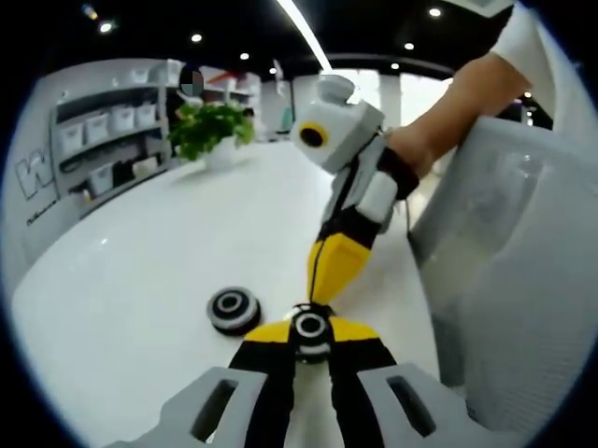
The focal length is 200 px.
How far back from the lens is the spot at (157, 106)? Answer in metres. Close to 1.537m.
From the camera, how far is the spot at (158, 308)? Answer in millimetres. Its depth is about 148mm.
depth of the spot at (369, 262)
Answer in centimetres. I'd estimate 20.3cm.
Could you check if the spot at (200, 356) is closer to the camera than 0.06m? no
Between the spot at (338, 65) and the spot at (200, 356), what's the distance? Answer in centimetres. Somewhere around 555.8cm.
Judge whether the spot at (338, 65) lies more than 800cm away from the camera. no
